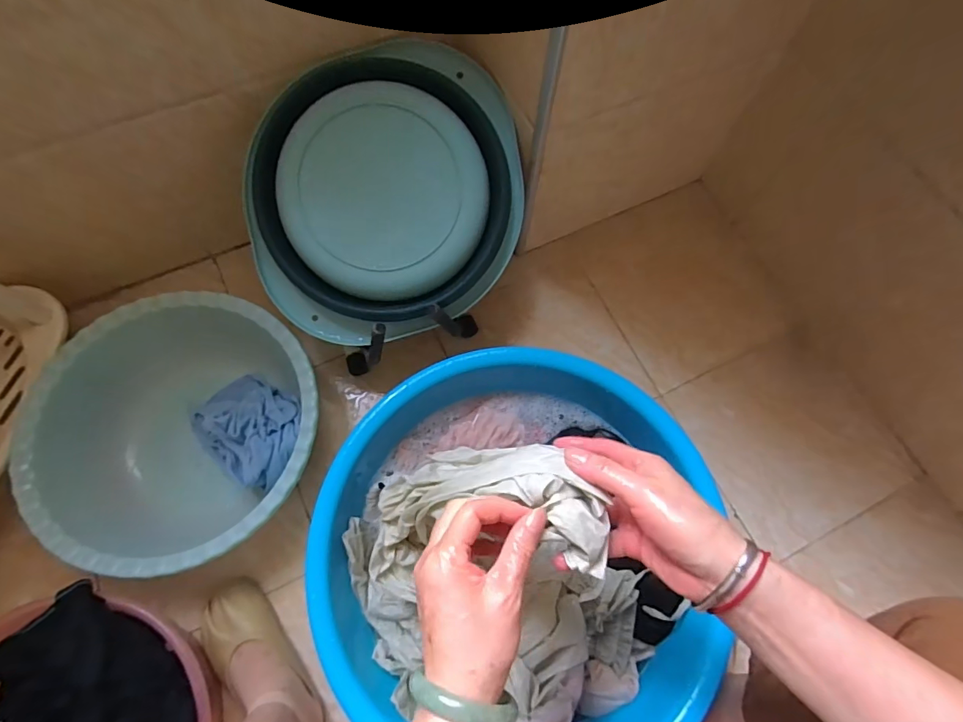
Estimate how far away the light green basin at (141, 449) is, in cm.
68.1
